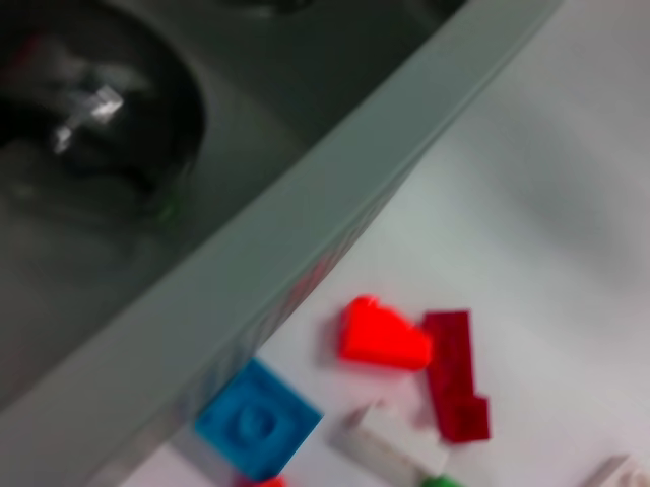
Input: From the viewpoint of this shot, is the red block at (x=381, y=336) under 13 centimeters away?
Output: no
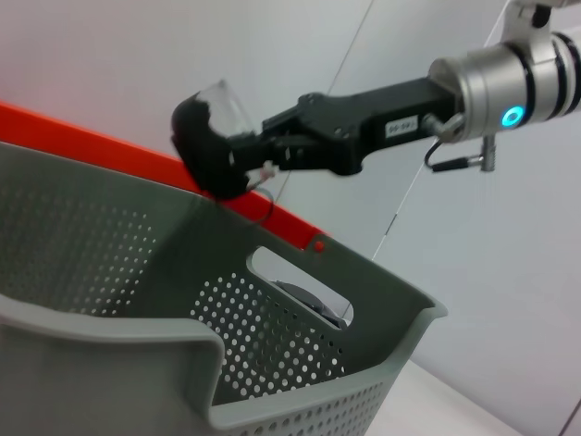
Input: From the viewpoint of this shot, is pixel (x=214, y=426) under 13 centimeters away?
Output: no
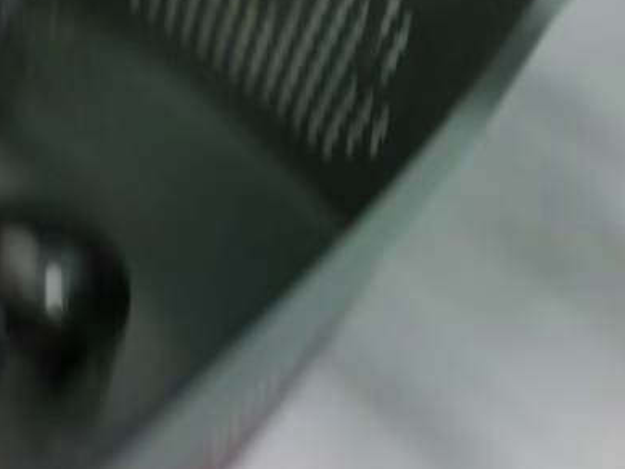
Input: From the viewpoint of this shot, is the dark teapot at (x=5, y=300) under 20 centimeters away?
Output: no
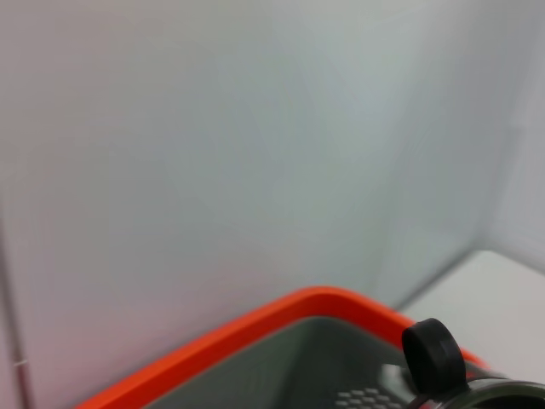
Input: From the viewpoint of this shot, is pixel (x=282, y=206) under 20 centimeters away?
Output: no
